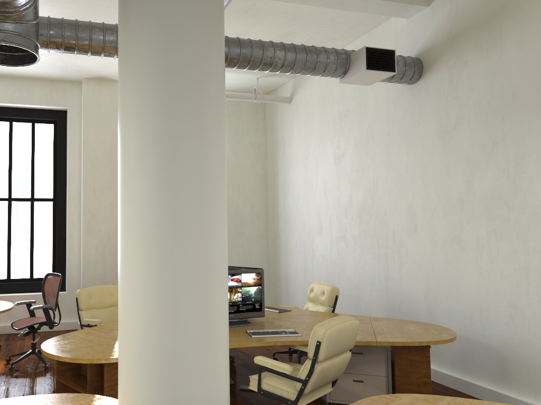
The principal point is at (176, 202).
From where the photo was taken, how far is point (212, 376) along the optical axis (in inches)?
79.2

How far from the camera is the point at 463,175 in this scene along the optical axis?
196 inches

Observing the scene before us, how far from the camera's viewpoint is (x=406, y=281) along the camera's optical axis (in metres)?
5.74

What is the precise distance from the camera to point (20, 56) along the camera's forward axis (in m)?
4.01

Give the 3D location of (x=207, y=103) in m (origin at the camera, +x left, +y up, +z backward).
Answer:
(-0.14, 0.44, -2.08)

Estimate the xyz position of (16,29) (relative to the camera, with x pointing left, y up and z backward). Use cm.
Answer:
(122, 132, -357)

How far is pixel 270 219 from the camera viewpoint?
9232mm

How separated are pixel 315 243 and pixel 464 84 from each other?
3431mm

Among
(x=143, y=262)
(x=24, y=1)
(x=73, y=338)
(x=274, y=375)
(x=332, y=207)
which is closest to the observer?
(x=143, y=262)

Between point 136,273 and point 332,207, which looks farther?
point 332,207

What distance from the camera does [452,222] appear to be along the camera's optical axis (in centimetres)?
509

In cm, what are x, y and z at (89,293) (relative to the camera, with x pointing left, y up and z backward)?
(110, -114, -584)

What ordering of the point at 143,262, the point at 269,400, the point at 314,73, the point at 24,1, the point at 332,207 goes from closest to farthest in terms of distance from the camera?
the point at 143,262 < the point at 24,1 < the point at 269,400 < the point at 314,73 < the point at 332,207

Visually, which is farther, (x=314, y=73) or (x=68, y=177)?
(x=68, y=177)

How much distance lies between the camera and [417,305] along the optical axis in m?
5.57

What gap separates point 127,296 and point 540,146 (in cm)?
417

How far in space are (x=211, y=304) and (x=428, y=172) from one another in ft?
14.6

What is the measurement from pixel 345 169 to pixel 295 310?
2.44 m

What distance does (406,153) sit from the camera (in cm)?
576

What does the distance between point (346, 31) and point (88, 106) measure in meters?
4.37

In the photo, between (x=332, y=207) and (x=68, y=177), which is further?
(x=68, y=177)

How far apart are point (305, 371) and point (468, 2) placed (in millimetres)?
4215

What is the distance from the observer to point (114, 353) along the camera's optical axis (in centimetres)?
374
